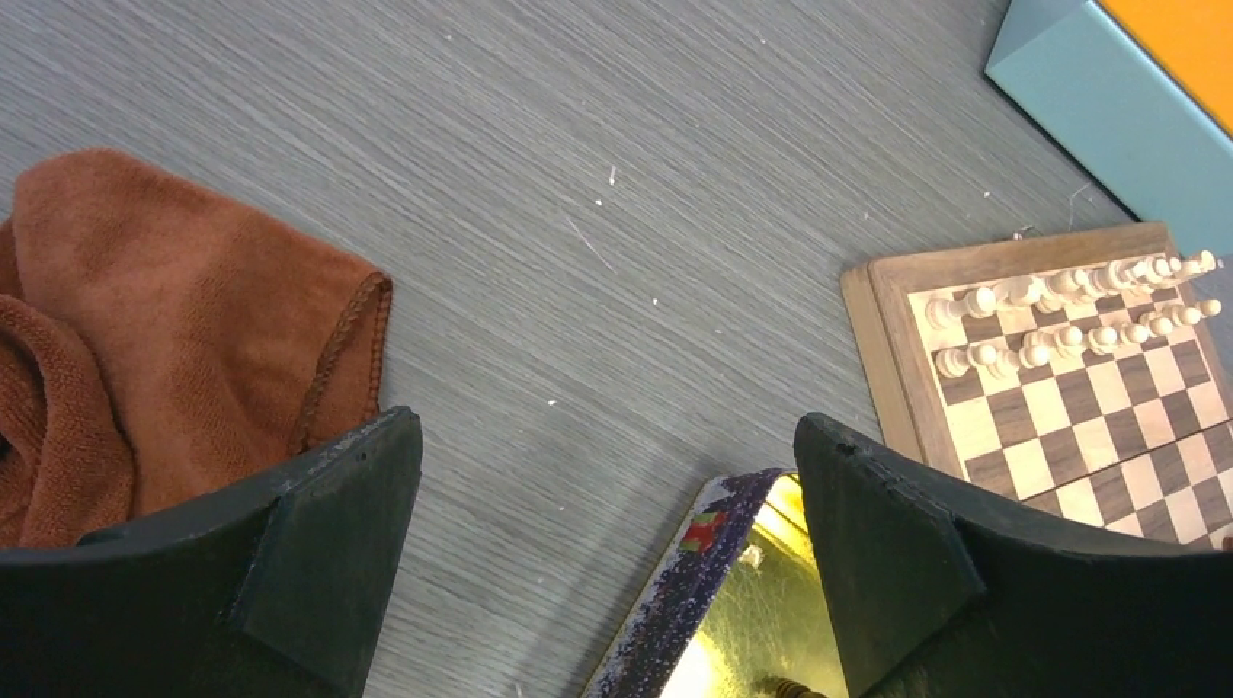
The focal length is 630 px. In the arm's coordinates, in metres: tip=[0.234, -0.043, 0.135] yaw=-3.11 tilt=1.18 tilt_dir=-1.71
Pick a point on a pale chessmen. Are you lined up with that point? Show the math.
Pale chessmen: pixel (957, 359)
Going straight down, the gripper lands at: (495, 471)
Error right in the picture ≈ 0.232 m
Error up in the picture ≈ 0.063 m
Picture right, in the arm's axes = (cos(yaw), sin(yaw)) = (cos(-3.11), sin(-3.11)) = (-1.000, -0.032)
Picture up, in the arm's axes = (-sin(yaw), cos(yaw)) = (0.032, -1.000)
Move = error right × picture right + error up × picture up = 0.232 × (-1.000, -0.032) + 0.063 × (0.032, -1.000) = (-0.230, -0.070) m
Goal = tip + move = (0.234, -0.043) + (-0.230, -0.070) = (0.004, -0.113) m
Length of the move = √((-0.230)² + (-0.070)²) = 0.240 m
Lined up (within 0.02 m)? 0.240 ≥ 0.02, so no
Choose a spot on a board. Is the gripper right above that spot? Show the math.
Board: pixel (1034, 429)
Going straight down, the gripper lands at: (495, 471)
Error right in the picture ≈ 0.292 m
Error up in the picture ≈ 0.030 m
Picture right, in the arm's axes = (cos(yaw), sin(yaw)) = (cos(-3.11), sin(-3.11)) = (-1.000, -0.032)
Picture up, in the arm's axes = (-sin(yaw), cos(yaw)) = (0.032, -1.000)
Move = error right × picture right + error up × picture up = 0.292 × (-1.000, -0.032) + 0.030 × (0.032, -1.000) = (-0.291, -0.039) m
Goal = tip + move = (0.234, -0.043) + (-0.291, -0.039) = (-0.057, -0.082) m
Length of the move = √((-0.291)² + (-0.039)²) = 0.294 m
Lined up (within 0.02 m)? 0.294 ≥ 0.02, so no
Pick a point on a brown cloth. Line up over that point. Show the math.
Brown cloth: pixel (194, 320)
Going straight down, the gripper lands at: (495, 471)
Error right in the picture ≈ -0.106 m
Error up in the picture ≈ 0.037 m
Picture right, in the arm's axes = (cos(yaw), sin(yaw)) = (cos(-3.11), sin(-3.11)) = (-1.000, -0.032)
Picture up, in the arm's axes = (-sin(yaw), cos(yaw)) = (0.032, -1.000)
Move = error right × picture right + error up × picture up = -0.106 × (-1.000, -0.032) + 0.037 × (0.032, -1.000) = (0.107, -0.034) m
Goal = tip + move = (0.234, -0.043) + (0.107, -0.034) = (0.341, -0.077) m
Length of the move = √(0.107² + (-0.034)²) = 0.112 m
Lined up already (within 0.02 m)? 0.112 ≥ 0.02, so no
